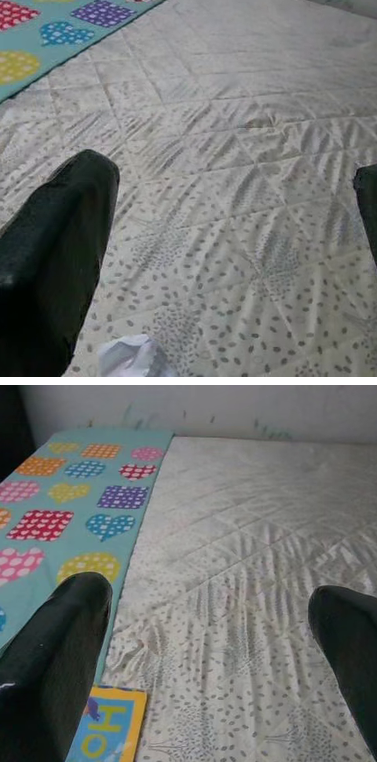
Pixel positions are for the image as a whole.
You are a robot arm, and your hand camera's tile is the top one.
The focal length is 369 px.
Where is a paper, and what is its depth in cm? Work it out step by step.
Position in the image: (130, 358)
Endpoints: (98, 355), (165, 355)
Size in the image = 165 - 98 = 67 px
Real size ≈ 6.7 cm
Depth = focal length · real size / size in the image = 369 · 6.7 / 67 = 36.9 cm
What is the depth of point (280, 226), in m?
0.54
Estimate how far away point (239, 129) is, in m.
0.70
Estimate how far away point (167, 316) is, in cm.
42.2
